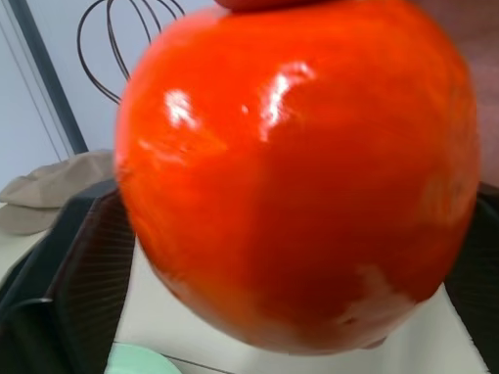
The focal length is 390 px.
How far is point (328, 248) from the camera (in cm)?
5.6
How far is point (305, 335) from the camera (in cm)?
6.5
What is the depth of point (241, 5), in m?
0.063
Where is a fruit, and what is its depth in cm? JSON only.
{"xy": [299, 165], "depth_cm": 5.3}
